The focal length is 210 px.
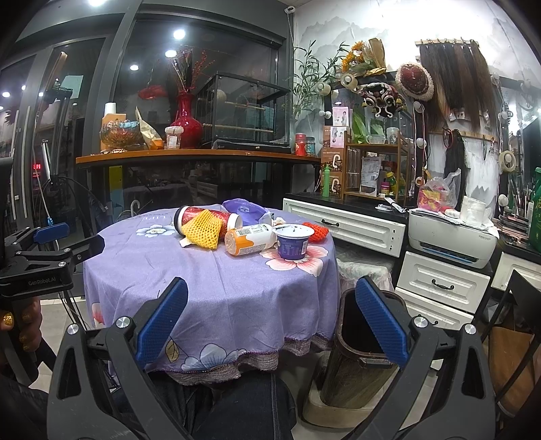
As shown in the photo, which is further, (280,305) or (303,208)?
(303,208)

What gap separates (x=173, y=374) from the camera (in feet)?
0.925

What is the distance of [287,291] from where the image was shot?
0.346 m

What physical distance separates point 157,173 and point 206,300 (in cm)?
200.9

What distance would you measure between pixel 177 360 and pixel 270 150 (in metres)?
1.281

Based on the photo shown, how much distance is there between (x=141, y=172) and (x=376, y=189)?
6.304 ft

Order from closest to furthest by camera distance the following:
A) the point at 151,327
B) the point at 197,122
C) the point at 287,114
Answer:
the point at 151,327, the point at 197,122, the point at 287,114

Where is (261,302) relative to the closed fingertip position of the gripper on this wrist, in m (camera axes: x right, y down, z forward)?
(-0.016, 0.098, 0.187)

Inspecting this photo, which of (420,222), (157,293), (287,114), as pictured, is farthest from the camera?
(287,114)

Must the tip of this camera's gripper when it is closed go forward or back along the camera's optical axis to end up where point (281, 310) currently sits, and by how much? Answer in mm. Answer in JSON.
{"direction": "forward", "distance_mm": 209}

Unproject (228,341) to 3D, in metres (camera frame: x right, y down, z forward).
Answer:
(-0.069, 0.198, 0.291)

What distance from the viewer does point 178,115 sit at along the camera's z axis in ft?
3.747

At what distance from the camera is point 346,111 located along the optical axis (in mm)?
1214

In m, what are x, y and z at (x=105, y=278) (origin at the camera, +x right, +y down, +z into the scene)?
(-0.314, 0.113, 0.289)

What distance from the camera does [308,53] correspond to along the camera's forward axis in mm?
1308

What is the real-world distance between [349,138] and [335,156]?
19.1cm

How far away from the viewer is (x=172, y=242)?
50.3 centimetres

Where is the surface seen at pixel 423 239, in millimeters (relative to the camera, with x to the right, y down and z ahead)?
(602, 83, 658)

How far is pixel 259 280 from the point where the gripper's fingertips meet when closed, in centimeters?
23.5

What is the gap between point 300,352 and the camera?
0.387 m

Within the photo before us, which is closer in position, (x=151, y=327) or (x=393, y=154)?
(x=151, y=327)

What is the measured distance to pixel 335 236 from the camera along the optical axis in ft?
3.417

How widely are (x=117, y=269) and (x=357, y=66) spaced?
5.277ft

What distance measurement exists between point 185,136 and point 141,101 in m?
0.665

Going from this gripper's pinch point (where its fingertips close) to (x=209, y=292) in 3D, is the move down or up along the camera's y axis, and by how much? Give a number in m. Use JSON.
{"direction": "down", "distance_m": 0.080}

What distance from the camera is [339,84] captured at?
48.32 inches

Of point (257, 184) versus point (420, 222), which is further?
point (257, 184)
